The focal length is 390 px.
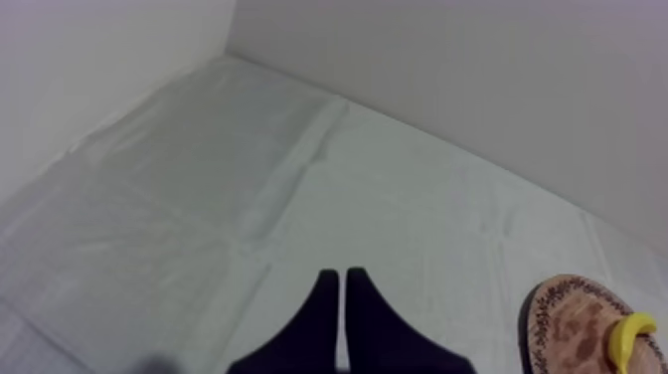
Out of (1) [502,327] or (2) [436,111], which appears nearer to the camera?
(1) [502,327]

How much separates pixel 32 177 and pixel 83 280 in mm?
159

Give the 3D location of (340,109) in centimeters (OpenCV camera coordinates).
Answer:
(1.1, -13.2, 62.5)

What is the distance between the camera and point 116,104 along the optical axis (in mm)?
448

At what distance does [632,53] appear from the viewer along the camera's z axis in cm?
51.6

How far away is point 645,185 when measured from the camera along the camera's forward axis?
2.017ft

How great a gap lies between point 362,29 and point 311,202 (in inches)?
13.25

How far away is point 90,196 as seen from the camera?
34.4 centimetres

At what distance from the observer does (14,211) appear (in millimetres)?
291

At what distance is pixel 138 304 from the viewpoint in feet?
0.91

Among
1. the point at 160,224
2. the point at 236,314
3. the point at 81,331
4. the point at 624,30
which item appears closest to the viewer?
the point at 81,331

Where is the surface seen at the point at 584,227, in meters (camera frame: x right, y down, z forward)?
(0.471, 0.070, 0.611)

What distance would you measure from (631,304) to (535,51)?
0.47 metres

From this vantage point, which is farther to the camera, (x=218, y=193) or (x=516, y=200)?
(x=516, y=200)

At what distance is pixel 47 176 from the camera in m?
0.34

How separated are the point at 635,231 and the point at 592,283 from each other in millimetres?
352

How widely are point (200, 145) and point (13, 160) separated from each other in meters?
0.23

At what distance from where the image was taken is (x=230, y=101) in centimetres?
55.4

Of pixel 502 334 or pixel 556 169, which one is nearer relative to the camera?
pixel 502 334

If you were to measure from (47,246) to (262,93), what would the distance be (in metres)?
0.41

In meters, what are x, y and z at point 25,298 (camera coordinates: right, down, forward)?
(-0.258, 0.091, 0.235)

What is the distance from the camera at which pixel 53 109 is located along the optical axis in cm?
33.6

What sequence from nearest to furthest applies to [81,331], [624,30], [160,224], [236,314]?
[81,331], [236,314], [160,224], [624,30]
